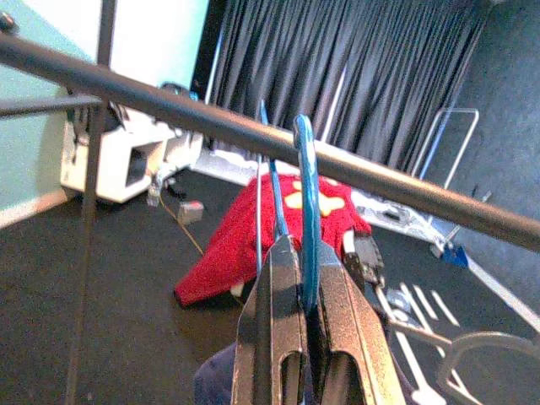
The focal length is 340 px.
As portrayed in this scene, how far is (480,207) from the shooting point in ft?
0.566

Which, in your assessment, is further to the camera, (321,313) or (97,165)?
(97,165)

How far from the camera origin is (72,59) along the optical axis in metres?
0.167

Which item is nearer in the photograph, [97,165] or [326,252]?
[326,252]

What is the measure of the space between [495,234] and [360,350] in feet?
0.490

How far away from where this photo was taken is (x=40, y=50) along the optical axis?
0.551 feet

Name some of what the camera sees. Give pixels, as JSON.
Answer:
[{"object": "blue hanger", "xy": [305, 203]}]

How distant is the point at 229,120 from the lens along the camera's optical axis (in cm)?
16.6

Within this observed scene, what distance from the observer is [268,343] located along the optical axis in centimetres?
6.5

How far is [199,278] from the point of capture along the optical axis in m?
1.298

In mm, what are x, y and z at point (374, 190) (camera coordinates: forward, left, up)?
(172, -53, 4)

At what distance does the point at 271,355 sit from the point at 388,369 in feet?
0.071

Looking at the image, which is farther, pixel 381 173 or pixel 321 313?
pixel 381 173

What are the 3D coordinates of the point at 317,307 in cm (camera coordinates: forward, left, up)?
(7.4, -1.1, -2.4)

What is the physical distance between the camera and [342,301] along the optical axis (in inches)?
2.93

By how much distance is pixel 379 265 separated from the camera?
3.889 ft
